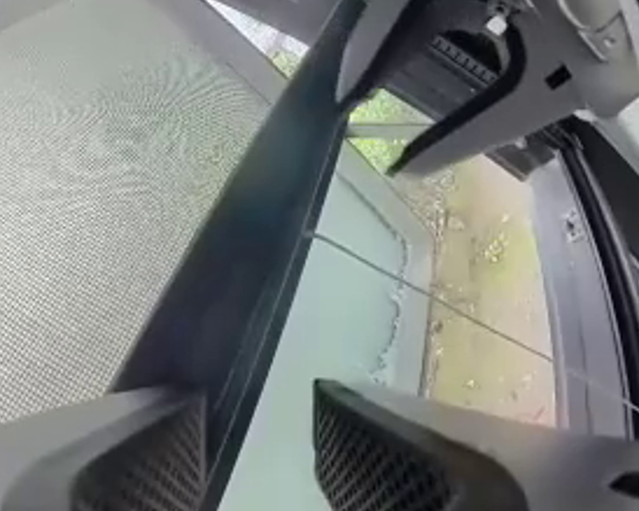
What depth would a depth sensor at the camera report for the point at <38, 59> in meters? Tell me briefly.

Close to 0.272 m.

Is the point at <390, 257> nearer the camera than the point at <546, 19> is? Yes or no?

No

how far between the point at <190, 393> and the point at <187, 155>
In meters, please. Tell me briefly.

Just about 0.355 m.

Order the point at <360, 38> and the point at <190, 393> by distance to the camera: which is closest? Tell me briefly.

The point at <190, 393> is nearer the lens.

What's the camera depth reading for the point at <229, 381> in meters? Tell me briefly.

That's 0.123 m.

